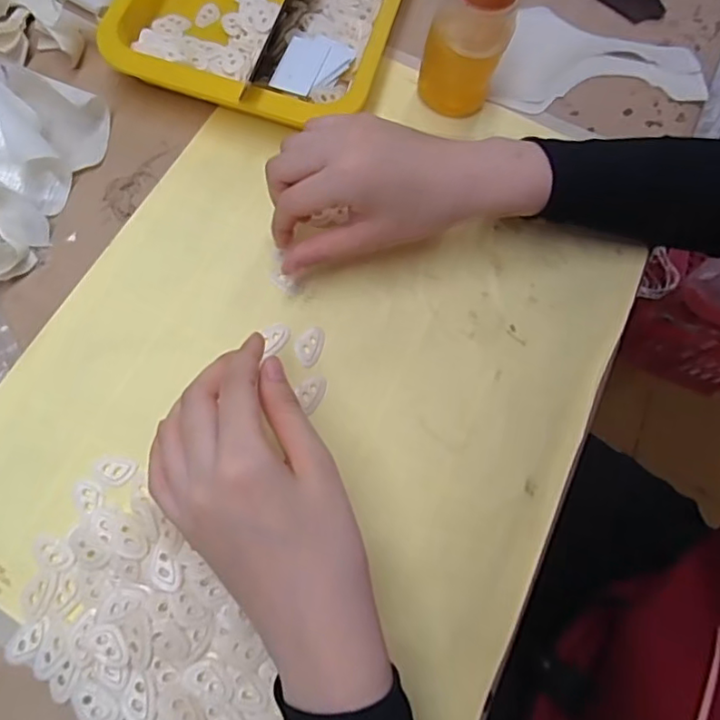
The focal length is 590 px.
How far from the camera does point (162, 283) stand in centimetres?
36.8

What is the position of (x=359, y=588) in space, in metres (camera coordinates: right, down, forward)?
(-0.003, 0.091, 0.266)

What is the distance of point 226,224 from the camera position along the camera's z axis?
382 mm

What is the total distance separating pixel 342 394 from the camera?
37.0 centimetres

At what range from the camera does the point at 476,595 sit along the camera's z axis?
356mm

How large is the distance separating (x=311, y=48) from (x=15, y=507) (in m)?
0.348

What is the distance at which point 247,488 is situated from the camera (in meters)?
0.250

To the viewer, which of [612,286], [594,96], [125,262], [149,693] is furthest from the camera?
[594,96]

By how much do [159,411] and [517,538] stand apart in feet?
0.706

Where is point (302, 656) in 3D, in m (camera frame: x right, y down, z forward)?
(-0.026, 0.116, 0.261)

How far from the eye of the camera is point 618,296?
40.5cm

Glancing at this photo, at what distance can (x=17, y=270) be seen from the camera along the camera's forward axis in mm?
347

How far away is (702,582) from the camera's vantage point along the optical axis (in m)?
0.371

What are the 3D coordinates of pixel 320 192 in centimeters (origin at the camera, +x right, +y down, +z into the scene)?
(-2.2, -9.4, 31.6)

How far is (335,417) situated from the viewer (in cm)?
36.6

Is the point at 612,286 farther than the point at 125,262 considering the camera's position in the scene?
Yes

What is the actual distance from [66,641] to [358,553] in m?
0.169

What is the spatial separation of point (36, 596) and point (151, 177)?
26.2cm

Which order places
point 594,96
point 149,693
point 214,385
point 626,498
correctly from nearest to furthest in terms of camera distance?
1. point 214,385
2. point 149,693
3. point 594,96
4. point 626,498

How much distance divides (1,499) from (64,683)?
98mm

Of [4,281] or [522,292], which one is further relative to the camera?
[522,292]

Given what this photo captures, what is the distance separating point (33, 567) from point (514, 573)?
0.262 metres

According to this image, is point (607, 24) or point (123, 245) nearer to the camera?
point (123, 245)
